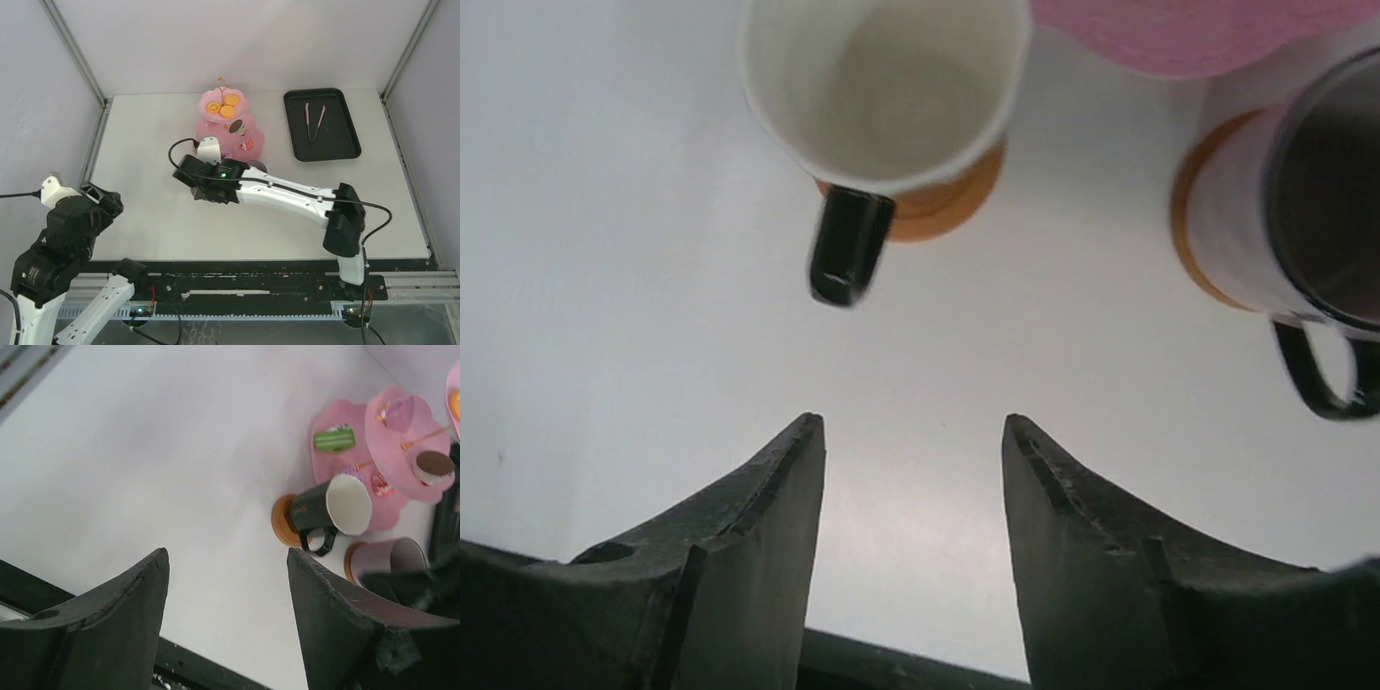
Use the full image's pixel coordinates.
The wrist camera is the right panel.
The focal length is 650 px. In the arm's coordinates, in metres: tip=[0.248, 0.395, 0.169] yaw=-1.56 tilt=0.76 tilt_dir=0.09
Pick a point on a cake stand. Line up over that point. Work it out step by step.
Cake stand: pixel (1177, 26)
Spot straight below the gripper: (939, 343)
Error right in the image ≈ 0.101 m
Error up in the image ≈ 0.139 m
Image right, in the arm's axes = (cos(yaw), sin(yaw)) = (cos(-1.56), sin(-1.56)) = (0.011, -1.000)
Image up, in the arm's axes = (-sin(yaw), cos(yaw)) = (1.000, 0.011)
Move = error right × image right + error up × image up = 0.101 × (0.011, -1.000) + 0.139 × (1.000, 0.011) = (0.140, -0.099) m
Target = tip + move = (0.248, 0.395) + (0.140, -0.099) = (0.388, 0.296) m
Distance to move = √(0.140² + (-0.099)²) = 0.171 m
Already lined up (within 0.02 m)? 0.171 ≥ 0.02, so no
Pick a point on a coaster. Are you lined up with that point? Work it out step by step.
Coaster: pixel (949, 202)
Spot straight below the gripper: (939, 343)
Error right in the image ≈ 0.004 m
Error up in the image ≈ 0.066 m
Image right, in the arm's axes = (cos(yaw), sin(yaw)) = (cos(-1.56), sin(-1.56)) = (0.011, -1.000)
Image up, in the arm's axes = (-sin(yaw), cos(yaw)) = (1.000, 0.011)
Move = error right × image right + error up × image up = 0.004 × (0.011, -1.000) + 0.066 × (1.000, 0.011) = (0.066, -0.003) m
Target = tip + move = (0.248, 0.395) + (0.066, -0.003) = (0.314, 0.392) m
Distance to move = √(0.066² + (-0.003)²) = 0.066 m
Lined up (within 0.02 m)? 0.066 ≥ 0.02, so no
